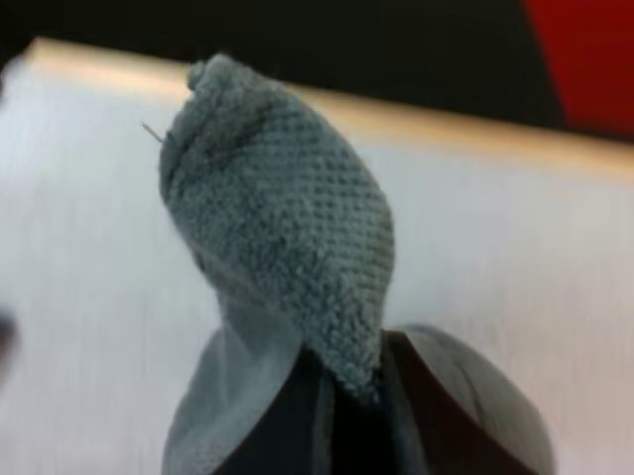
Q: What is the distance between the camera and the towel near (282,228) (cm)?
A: That's 11.6 centimeters.
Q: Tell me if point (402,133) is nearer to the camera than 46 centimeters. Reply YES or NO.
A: NO
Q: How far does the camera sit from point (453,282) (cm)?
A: 51.5 centimeters or so.
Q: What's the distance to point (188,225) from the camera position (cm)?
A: I'd say 12.9 centimeters.
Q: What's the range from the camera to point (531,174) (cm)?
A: Its depth is about 55.4 centimeters.
